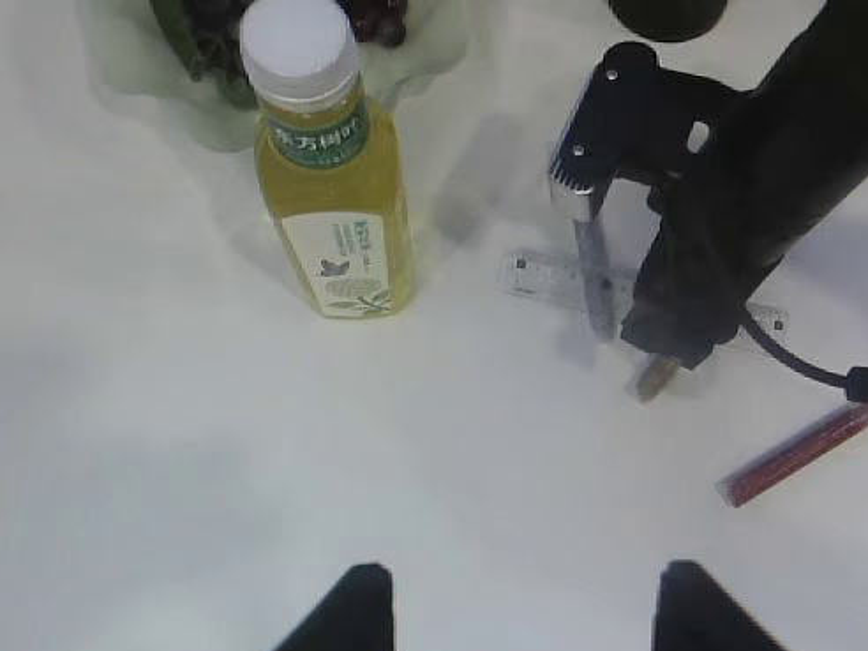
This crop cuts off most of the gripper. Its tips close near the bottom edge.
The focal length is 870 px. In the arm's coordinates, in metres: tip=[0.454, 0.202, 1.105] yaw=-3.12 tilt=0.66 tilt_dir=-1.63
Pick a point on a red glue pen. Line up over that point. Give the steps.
Red glue pen: pixel (805, 452)
Going straight down, the gripper lands at: (475, 642)
Offset right in the image ~ 0.177 m
Offset up in the image ~ 0.101 m
Image right, in the arm's axes = (cos(yaw), sin(yaw)) = (cos(-3.12), sin(-3.12)) = (-1.000, -0.022)
Image up, in the arm's axes = (-sin(yaw), cos(yaw)) = (0.022, -1.000)
Move = offset right * image right + offset up * image up = 0.177 * (-1.000, -0.022) + 0.101 * (0.022, -1.000) = (-0.175, -0.105) m
Goal = tip + move = (0.454, 0.202) + (-0.175, -0.105) = (0.279, 0.097) m
Distance to move = sqrt((-0.175)**2 + (-0.105)**2) = 0.204 m
Lined up before moving (within 0.02 m)? 0.204 >= 0.02, so no
